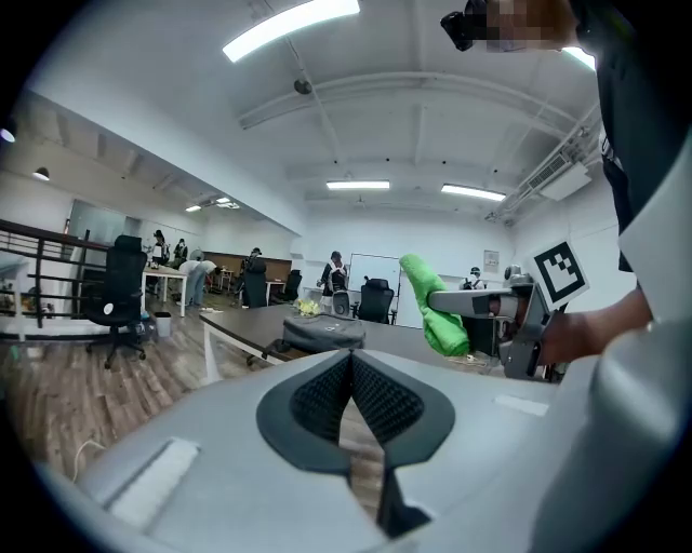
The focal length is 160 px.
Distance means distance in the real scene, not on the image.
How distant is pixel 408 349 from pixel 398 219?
369.8 cm

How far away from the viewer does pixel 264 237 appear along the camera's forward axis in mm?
4864

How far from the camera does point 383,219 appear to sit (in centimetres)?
395.3

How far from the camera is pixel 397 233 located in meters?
3.839

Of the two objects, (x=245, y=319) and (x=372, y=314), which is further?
(x=372, y=314)

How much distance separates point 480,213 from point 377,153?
2.825m

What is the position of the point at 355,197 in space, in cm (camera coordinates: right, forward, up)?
(17.7, 378.6, 184.3)

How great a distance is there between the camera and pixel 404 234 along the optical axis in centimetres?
379.0

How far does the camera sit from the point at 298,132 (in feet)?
7.261

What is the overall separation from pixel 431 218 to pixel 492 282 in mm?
2161

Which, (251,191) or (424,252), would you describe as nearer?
(251,191)

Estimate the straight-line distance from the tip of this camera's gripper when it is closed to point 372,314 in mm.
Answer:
2403

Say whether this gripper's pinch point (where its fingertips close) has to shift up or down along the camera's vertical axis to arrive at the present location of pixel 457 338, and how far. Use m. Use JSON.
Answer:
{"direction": "down", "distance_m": 0.023}

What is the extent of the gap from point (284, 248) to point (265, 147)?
9.125ft

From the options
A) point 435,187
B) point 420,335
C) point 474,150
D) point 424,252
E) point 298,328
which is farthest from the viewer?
point 424,252

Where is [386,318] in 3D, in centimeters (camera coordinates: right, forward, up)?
(57.8, 235.9, -69.4)

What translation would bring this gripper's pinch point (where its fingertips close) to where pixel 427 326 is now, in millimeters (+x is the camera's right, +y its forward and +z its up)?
(97, 86, -19)

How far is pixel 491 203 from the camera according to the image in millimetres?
2856

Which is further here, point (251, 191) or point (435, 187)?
point (435, 187)

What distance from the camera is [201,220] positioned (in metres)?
5.169

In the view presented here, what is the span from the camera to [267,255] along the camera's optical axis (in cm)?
477.6

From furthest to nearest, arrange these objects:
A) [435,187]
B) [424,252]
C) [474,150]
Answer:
[424,252] → [435,187] → [474,150]

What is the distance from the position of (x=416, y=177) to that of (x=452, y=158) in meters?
0.798

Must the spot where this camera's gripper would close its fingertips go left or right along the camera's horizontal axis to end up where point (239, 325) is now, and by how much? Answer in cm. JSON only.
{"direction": "left", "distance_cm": 51.7}

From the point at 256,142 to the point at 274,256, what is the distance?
3.159 metres

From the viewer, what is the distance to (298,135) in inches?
90.17

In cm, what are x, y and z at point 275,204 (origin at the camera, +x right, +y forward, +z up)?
(-154.0, 314.3, 143.0)
